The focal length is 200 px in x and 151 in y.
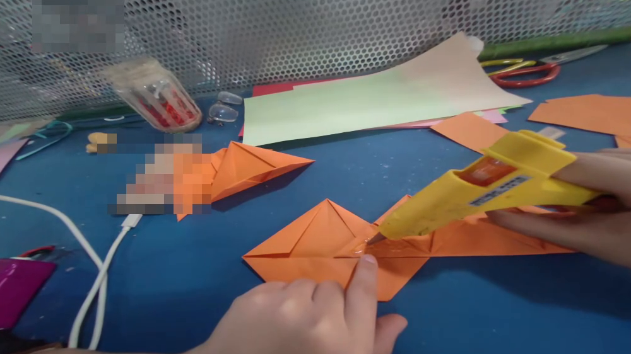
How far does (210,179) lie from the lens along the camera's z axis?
8.69 inches

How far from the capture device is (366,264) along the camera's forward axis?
0.142 m

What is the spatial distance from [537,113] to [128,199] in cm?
53.9

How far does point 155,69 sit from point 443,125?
380mm

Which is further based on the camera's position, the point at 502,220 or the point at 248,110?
the point at 248,110

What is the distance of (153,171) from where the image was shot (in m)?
0.244

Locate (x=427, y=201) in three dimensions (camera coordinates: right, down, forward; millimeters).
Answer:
(63, 19, 119)

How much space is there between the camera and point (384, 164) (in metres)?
0.239

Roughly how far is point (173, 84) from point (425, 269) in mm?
409

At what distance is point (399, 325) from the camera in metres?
0.113

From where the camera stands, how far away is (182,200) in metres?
0.210

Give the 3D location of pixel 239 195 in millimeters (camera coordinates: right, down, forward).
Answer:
(-86, 28, 217)

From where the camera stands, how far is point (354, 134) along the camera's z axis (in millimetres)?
282

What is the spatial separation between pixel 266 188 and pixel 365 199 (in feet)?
0.355

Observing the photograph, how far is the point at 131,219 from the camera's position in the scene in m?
0.199

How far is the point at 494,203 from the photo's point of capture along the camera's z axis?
0.117 m

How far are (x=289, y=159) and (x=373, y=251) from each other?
0.157 m

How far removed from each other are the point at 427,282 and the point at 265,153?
0.713ft

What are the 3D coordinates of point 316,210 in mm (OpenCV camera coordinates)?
(1, 44, 191)
